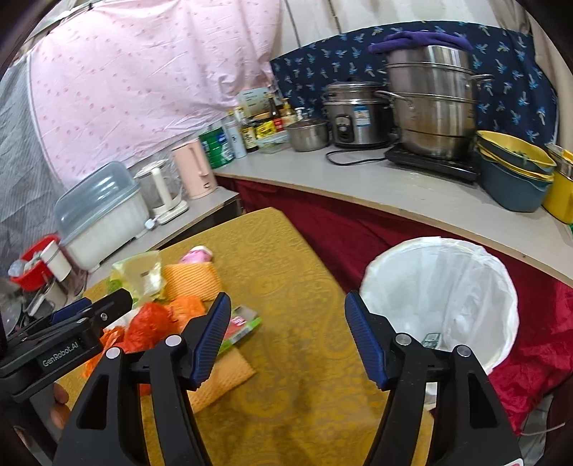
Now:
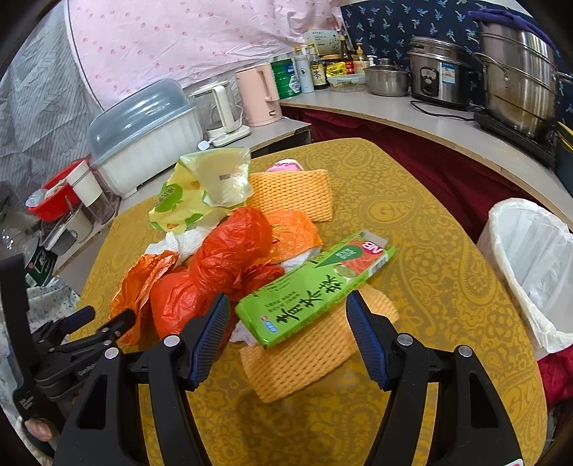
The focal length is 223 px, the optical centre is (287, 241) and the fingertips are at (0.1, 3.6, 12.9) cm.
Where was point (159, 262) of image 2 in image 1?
[111, 334]
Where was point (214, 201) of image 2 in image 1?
[139, 293]
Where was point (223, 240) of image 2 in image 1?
[137, 324]
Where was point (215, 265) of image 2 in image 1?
[136, 339]
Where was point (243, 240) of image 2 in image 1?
[148, 324]
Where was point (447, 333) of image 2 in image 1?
[297, 384]
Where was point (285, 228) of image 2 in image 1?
[183, 310]
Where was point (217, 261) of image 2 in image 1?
[137, 336]
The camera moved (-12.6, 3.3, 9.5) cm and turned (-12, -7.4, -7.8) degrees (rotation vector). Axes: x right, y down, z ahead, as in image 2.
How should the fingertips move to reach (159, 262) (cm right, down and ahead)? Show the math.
In image 1: (111, 334)
Lens distortion: too large to triangulate
Depth by eye ≈ 20.9 cm
Right of the camera ≈ -13.7 cm
Down from the camera ≈ 2.3 cm
Offset = (right, down, depth) - fingertips = (-13.7, 2.3, 20.9) - (0.1, 3.6, 12.9) = (-13.8, -1.3, 8.0) cm
Between the fingers? no
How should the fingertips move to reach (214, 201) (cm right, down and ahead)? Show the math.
In image 1: (139, 293)
Lens distortion: too large to triangulate
Depth by eye ≈ 25.0 cm
Right of the camera ≈ -8.6 cm
Down from the camera ≈ -4.6 cm
Offset = (right, down, depth) - fingertips = (-8.6, -4.6, 25.0) - (0.1, 3.6, 12.9) = (-8.7, -8.2, 12.1) cm
Between the fingers? no
